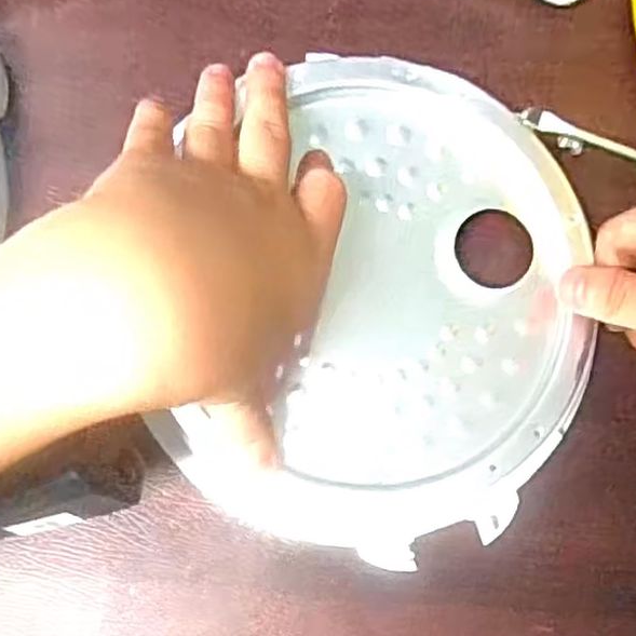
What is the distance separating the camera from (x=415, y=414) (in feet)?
0.984

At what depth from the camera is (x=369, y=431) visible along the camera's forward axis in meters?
0.295

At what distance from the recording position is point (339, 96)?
33.2 centimetres

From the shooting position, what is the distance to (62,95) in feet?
1.147

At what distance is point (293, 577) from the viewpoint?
0.295 meters

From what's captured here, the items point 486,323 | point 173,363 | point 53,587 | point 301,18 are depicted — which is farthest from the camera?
point 301,18

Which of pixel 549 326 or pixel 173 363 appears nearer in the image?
pixel 173 363

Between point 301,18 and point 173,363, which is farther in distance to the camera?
point 301,18

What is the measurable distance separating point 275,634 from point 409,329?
138 mm

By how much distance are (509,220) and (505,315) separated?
0.041m

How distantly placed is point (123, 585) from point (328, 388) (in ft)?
0.381

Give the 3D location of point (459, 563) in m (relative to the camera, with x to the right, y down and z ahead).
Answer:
(0.061, 0.105, 0.302)

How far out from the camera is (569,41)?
14.37 inches

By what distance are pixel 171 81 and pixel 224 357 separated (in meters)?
0.192

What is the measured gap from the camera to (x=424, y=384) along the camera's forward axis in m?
0.306

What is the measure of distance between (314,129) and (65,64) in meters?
0.111

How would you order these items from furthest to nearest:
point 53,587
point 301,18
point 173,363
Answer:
point 301,18, point 53,587, point 173,363

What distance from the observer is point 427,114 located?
0.337m

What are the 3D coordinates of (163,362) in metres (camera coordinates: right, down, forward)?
(-0.038, 0.012, 0.187)

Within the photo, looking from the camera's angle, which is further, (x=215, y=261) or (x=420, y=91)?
(x=420, y=91)

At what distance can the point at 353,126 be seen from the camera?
0.332 m

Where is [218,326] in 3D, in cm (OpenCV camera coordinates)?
(-2.5, 0.4, 20.0)

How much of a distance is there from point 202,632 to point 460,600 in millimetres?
110
